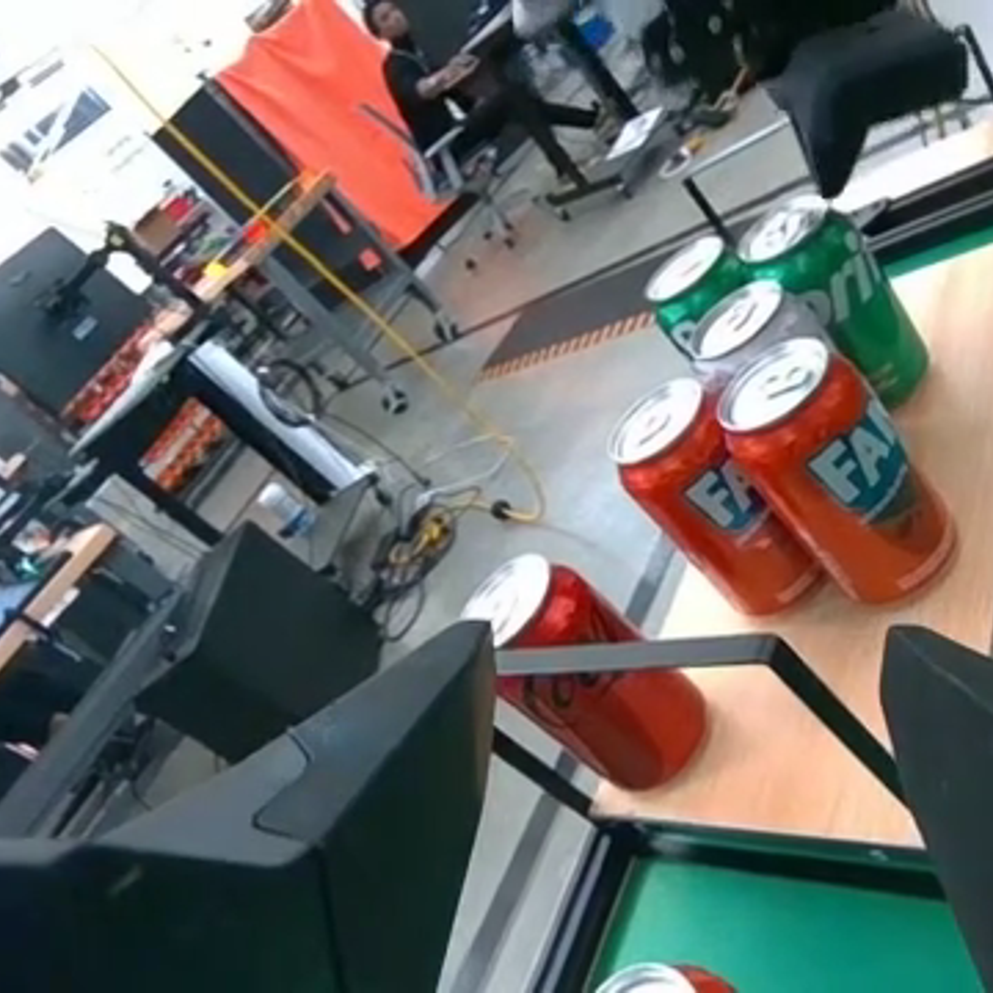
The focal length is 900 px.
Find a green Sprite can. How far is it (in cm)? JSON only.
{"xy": [806, 252], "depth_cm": 46.6}
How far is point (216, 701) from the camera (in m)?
2.245
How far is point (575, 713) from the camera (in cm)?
40.3
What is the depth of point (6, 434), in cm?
311.1
